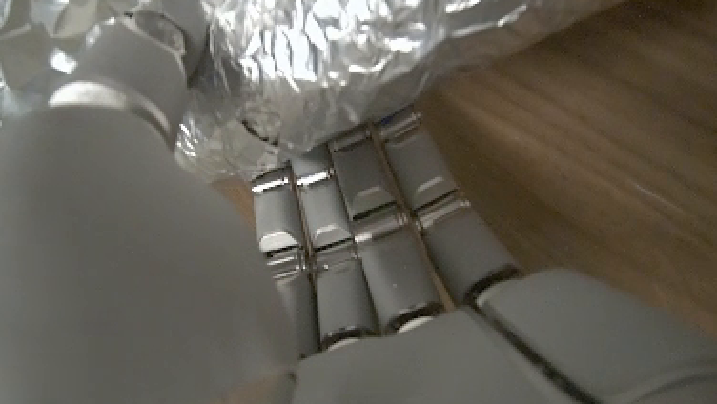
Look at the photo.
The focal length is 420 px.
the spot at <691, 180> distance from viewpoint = 14.1 cm
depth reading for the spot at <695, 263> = 14.4 cm
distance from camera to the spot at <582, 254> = 16.6 cm
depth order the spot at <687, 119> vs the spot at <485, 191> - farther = The spot at <485, 191>
